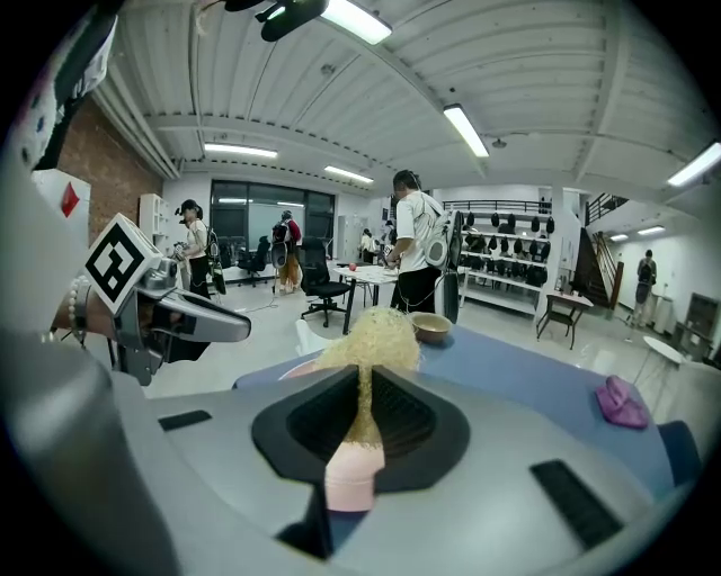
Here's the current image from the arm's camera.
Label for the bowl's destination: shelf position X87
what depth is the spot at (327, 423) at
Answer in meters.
0.07 metres.
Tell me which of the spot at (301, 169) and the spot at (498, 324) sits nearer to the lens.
the spot at (498, 324)
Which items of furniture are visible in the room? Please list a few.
Tables, office chairs and shelves
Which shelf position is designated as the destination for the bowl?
Shelf position X87
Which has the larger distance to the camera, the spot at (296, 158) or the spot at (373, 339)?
The spot at (296, 158) is farther.
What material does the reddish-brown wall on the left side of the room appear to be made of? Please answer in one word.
Brick
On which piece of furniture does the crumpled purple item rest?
The crumpled purple item rests on the blue-topped table.
